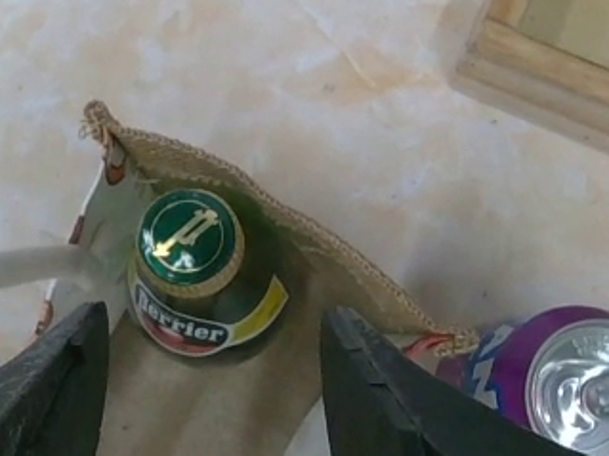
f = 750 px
The range from the camera to the surface at <361, 100> is 40 centimetres.
The camera is separated from the surface at <348, 374> by 11 centimetres.
The depth of the surface at <506, 344> is 28 centimetres.
Out of the surface at <65, 41> and the surface at <562, 399>, the one further from the camera is the surface at <65, 41>.
The range from the camera to the surface at <144, 94> is 39 centimetres.
